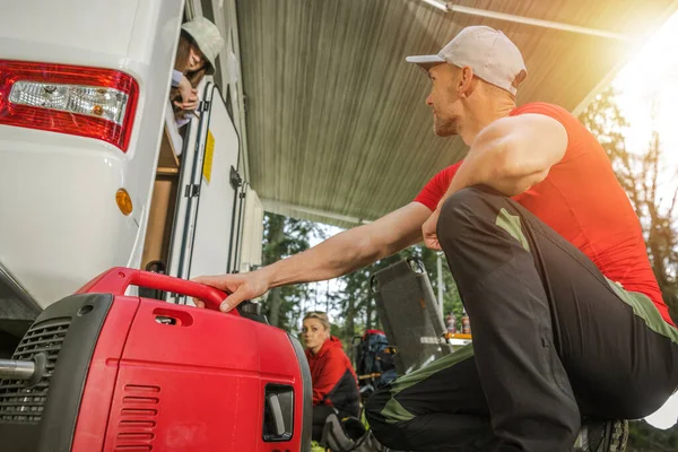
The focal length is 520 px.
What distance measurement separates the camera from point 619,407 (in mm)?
1004

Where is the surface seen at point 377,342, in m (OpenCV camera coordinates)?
(0.52, 1.55, 6.93)

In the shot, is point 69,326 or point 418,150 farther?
point 418,150

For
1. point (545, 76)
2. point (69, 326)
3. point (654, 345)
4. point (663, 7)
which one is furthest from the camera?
point (545, 76)

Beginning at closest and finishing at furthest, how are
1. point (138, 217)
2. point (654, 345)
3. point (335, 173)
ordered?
point (654, 345) < point (138, 217) < point (335, 173)

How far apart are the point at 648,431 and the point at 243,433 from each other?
3.80 m

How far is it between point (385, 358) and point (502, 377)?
19.4ft

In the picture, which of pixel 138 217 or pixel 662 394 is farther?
pixel 138 217

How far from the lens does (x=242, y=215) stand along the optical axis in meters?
3.46

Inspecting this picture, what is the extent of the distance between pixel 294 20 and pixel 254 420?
3683 millimetres

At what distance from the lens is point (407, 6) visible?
350cm

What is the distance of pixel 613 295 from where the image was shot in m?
0.99

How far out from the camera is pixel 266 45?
4430 mm

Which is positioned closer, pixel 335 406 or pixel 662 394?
pixel 662 394

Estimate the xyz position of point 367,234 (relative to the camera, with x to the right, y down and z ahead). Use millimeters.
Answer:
(88, 26, 1589)

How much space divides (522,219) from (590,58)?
343cm

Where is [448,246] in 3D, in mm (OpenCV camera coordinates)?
(207, 40, 990)

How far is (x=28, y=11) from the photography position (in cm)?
125

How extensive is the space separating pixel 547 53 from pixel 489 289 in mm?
3443

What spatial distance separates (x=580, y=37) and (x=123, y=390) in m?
3.81

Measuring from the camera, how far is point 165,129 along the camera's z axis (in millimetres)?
2074

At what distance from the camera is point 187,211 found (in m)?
2.14

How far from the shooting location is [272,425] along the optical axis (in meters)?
0.95
